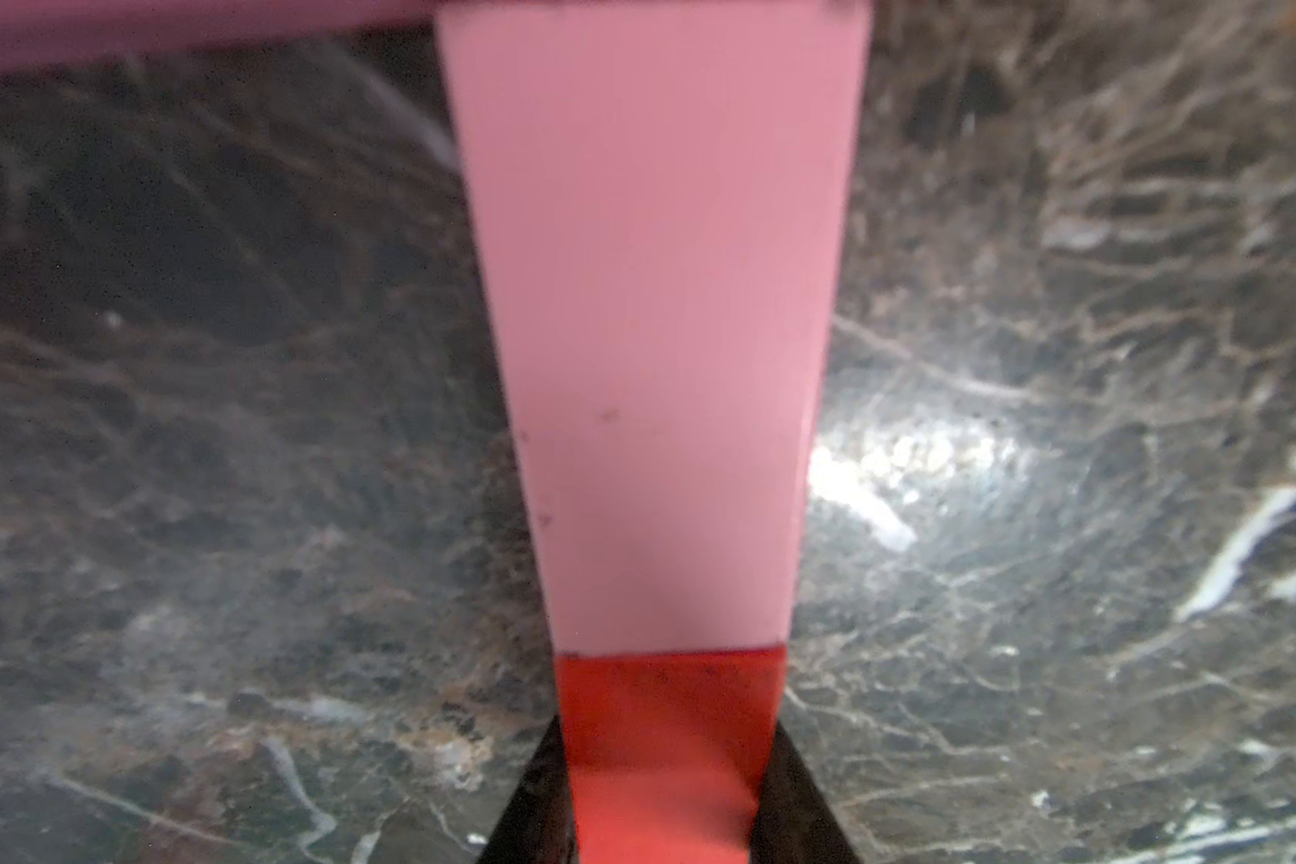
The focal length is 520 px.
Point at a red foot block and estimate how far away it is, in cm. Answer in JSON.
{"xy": [669, 720], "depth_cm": 6.9}
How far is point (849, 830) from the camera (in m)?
0.118
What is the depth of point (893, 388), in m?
0.064
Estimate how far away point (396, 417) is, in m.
0.064
